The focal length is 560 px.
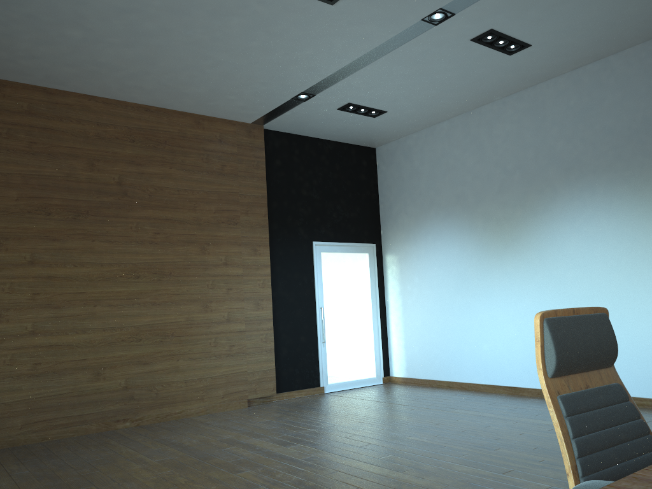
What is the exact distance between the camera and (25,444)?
5600 mm

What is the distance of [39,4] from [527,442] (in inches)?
208

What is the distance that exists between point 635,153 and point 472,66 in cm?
192

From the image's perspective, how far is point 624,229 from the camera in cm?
592

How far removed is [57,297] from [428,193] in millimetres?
5022

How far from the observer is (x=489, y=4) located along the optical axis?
486 cm

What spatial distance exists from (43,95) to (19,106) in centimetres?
28

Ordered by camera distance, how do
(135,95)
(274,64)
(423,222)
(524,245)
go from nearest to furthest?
(274,64)
(135,95)
(524,245)
(423,222)

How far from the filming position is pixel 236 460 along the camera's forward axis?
4.55 m

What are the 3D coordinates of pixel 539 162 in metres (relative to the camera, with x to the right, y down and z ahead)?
(2.54, -1.29, 6.71)

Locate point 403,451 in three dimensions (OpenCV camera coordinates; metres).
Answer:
(0.62, 1.45, 4.52)

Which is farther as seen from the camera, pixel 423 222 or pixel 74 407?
pixel 423 222

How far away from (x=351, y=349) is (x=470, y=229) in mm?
2478

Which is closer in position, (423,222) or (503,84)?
(503,84)

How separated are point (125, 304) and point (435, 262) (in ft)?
13.7

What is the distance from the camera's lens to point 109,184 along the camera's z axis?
636 cm

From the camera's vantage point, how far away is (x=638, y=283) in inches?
228

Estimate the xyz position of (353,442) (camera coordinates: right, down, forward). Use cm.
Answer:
(24, 151, 495)

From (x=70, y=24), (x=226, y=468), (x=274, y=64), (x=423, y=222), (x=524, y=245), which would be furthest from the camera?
(x=423, y=222)

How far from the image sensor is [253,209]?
7.45 m

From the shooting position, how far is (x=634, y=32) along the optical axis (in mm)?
5538

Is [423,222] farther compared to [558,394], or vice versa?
[423,222]

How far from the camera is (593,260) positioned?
6.18 m
